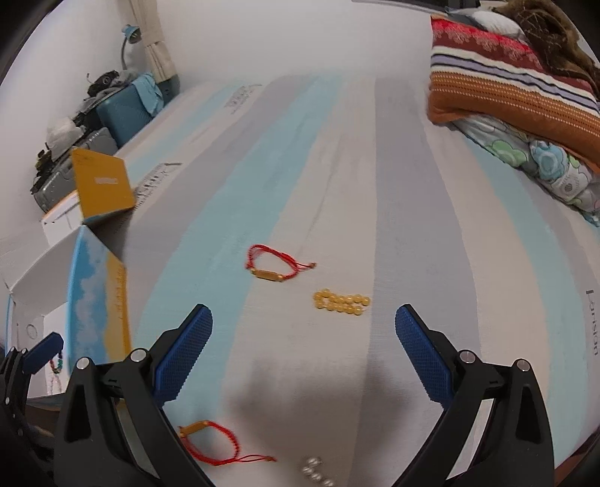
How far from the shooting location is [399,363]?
0.207m

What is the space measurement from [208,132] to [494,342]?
0.832 m

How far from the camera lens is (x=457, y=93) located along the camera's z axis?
0.445 meters

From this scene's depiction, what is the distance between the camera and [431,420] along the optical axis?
0.161 meters

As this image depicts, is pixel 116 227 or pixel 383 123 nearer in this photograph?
pixel 116 227

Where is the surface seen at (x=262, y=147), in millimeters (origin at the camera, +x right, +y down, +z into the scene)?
(-106, -232, 510)

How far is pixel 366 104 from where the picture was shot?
2.097 ft

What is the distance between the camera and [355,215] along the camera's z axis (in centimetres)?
34.5

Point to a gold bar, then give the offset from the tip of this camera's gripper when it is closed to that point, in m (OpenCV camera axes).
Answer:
(268, 275), offset (-0.048, 0.002, 0.149)

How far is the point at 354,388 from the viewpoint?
7.72 inches

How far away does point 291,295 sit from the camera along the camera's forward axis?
0.266 meters

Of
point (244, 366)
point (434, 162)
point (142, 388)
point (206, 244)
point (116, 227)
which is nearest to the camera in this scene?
point (142, 388)

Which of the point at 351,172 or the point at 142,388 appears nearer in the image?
the point at 142,388

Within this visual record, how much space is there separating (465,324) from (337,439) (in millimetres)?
197

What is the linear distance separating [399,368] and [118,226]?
0.558 meters

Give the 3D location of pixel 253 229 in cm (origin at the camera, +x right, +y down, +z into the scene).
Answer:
(-7.9, -2.1, 33.8)

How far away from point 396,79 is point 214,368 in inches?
45.66

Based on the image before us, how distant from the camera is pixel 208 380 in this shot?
205 mm

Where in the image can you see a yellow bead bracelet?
[341,301]
